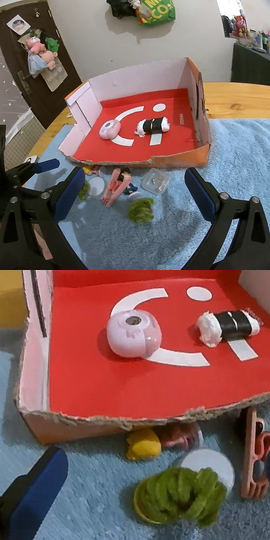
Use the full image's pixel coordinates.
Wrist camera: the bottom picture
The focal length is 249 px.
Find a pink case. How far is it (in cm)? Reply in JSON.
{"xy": [133, 335], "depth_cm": 19.2}
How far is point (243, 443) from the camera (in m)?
0.171
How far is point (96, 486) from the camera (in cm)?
13.9
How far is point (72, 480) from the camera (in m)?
0.138
